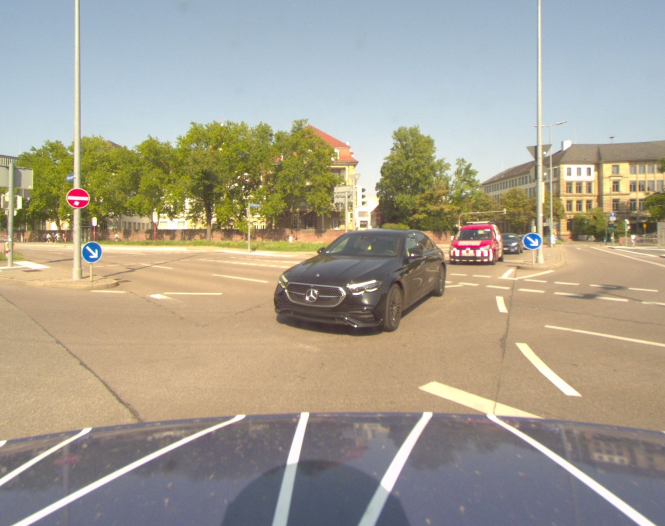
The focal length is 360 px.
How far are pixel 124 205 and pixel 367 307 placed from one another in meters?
63.9

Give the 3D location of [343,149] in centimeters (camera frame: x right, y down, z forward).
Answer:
(178, -2214, 6904)

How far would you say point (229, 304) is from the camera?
7958 mm

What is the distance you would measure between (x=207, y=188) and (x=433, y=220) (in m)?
40.4

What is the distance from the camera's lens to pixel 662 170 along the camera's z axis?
79.4 m

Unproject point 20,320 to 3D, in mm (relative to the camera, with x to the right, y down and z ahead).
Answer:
(-6032, 1106, 6670)

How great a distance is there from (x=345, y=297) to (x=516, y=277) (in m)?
8.47

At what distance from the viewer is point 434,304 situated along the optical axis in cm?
794

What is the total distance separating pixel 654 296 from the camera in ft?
29.0

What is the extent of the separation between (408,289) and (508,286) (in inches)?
212

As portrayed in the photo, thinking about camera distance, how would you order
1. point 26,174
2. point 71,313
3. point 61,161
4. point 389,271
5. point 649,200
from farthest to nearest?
1. point 649,200
2. point 61,161
3. point 26,174
4. point 71,313
5. point 389,271

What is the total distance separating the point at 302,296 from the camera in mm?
5814

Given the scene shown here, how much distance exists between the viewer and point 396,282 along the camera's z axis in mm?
5578

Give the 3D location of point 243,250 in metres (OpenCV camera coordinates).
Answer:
(-6.99, -0.98, 27.52)

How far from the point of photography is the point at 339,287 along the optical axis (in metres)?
5.42

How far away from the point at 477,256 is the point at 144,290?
1254 cm

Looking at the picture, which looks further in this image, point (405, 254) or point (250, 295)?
point (250, 295)

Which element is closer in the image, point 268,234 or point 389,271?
point 389,271

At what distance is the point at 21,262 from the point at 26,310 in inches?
542

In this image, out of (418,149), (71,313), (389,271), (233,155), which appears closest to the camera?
(389,271)

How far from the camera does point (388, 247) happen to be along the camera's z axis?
343 inches

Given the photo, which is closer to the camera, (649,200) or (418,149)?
(418,149)

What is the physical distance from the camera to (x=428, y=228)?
212ft
